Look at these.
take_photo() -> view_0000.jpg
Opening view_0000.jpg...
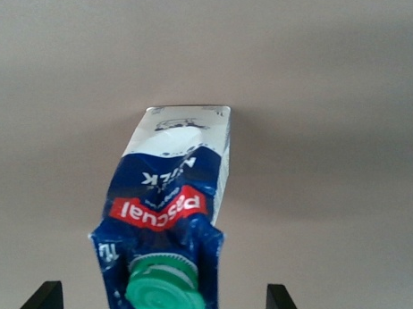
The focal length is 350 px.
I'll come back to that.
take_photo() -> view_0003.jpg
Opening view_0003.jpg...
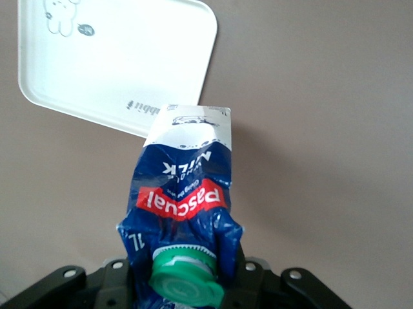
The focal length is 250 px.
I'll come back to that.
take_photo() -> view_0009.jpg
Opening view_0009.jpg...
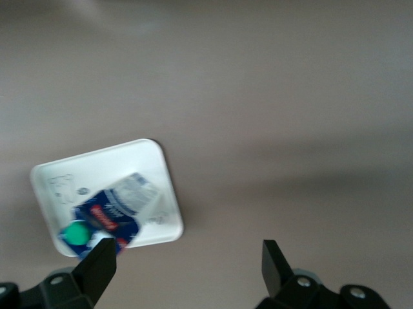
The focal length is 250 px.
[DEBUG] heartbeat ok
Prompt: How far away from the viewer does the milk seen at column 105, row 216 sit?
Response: 0.346 m

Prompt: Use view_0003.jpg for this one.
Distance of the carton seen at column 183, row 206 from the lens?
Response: 0.115 m

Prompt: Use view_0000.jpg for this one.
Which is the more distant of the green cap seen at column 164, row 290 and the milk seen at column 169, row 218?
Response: the milk

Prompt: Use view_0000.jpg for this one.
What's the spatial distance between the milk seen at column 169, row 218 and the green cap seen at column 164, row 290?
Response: 0.036 m

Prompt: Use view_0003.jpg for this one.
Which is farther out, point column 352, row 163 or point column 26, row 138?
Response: point column 26, row 138

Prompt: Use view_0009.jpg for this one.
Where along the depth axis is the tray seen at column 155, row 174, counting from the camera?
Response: 0.513 m

